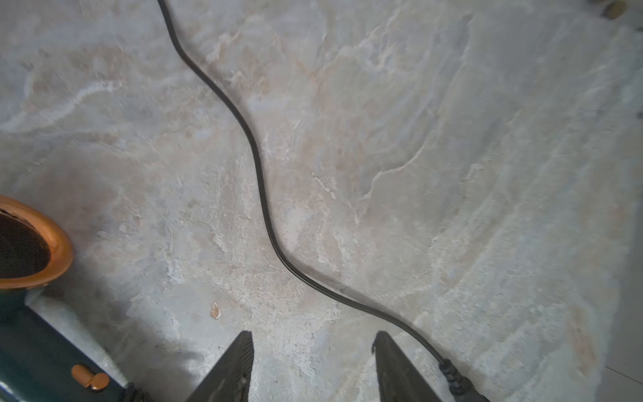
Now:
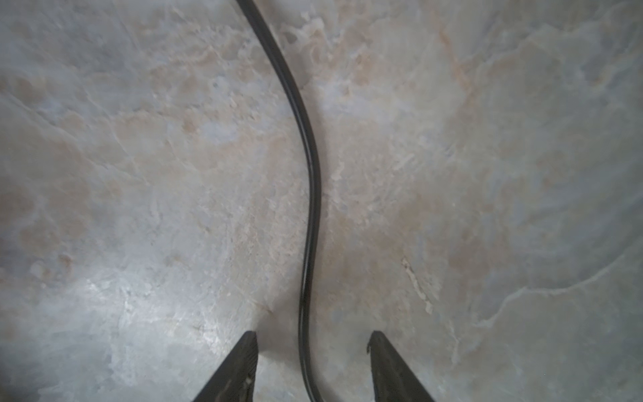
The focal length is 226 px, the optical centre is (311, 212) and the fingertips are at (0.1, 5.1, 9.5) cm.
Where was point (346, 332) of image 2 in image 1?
[293, 220]
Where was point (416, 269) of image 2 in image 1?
[320, 176]
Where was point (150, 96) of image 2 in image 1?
[167, 125]
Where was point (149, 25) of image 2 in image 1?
[162, 94]
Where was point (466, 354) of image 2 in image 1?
[362, 216]
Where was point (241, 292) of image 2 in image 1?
[231, 212]
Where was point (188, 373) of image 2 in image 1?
[212, 267]
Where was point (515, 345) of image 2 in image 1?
[388, 204]
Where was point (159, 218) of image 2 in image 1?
[181, 184]
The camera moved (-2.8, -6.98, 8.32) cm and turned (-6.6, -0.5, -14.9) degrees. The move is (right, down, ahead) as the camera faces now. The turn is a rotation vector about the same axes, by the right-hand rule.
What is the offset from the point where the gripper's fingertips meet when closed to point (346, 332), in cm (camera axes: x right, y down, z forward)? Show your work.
In image 1: (293, 220)
Lens distortion: small
Without the rotation = (293, 220) rotated by (6.6, 0.5, 14.9) degrees = (297, 190)
Parallax in y = 190 - 332 = -142 px
Pixels from centre = 190 - 212 = -22 px
Depth = (focal length · move down - pixels from centre · move ahead) / parallax = (226 · (-6.98) - (-22) · 8.32) / (-142) = (-1577.48 - (-183.04)) / (-142) = -1394.44 / (-142) = 9.8 cm
Right of the camera ≈ 1.5 cm
Down from the camera ≈ 4.9 cm
Offset = (right, down, depth) - fingertips = (1.5, 4.9, 9.8) - (0.1, 5.1, 9.5) = (1.4, -0.2, 0.3) cm
If I closed now, would that point be between the fingertips? yes
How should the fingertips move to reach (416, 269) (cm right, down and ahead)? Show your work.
In image 1: (320, 176)
Lens distortion: small
Without the rotation = (320, 176) rotated by (6.6, 0.5, 14.9) degrees = (335, 153)
Parallax in y = 153 - 269 = -116 px
Pixels from centre = 153 - 212 = -59 px
Depth = (focal length · move down - pixels from centre · move ahead) / parallax = (226 · (-6.98) - (-59) · 8.32) / (-116) = (-1577.48 - (-490.88)) / (-116) = -1086.6 / (-116) = 9.4 cm
Right of the camera ≈ 4.4 cm
Down from the camera ≈ 2.2 cm
Offset = (right, down, depth) - fingertips = (4.4, 2.2, 9.4) - (0.1, 5.1, 9.5) = (4.3, -2.9, -0.1) cm
If I closed now, would that point be between the fingertips? no
